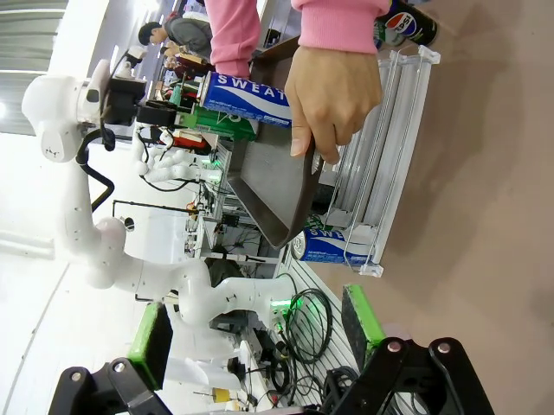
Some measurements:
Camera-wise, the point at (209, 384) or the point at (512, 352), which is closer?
point at (512, 352)
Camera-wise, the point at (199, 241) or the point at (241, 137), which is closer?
point at (241, 137)
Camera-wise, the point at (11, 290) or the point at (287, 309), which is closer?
point at (287, 309)
